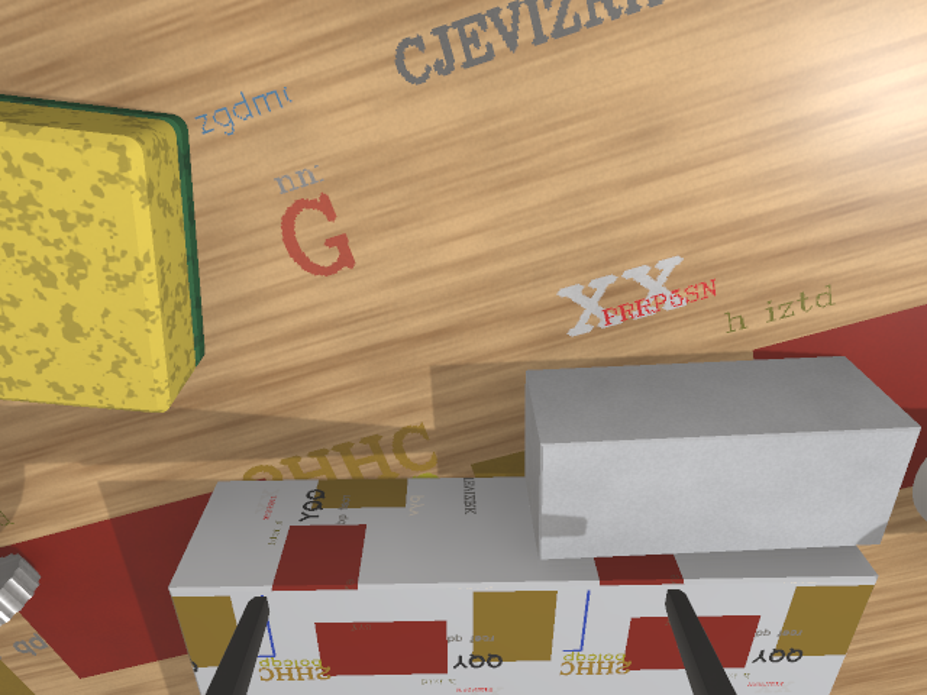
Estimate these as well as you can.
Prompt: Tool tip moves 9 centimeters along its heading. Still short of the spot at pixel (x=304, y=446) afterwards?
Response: no

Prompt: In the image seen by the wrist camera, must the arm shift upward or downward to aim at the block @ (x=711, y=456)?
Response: up

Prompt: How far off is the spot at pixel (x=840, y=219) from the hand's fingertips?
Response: 12.0 centimeters

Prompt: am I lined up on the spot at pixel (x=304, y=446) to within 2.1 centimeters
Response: no

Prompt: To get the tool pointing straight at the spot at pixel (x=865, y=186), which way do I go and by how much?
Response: 9.0 centimeters to the right, then 7.2 centimeters up

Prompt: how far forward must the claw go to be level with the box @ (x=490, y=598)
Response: 1.3 centimeters

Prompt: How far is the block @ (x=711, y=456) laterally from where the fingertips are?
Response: 5.3 centimeters to the right

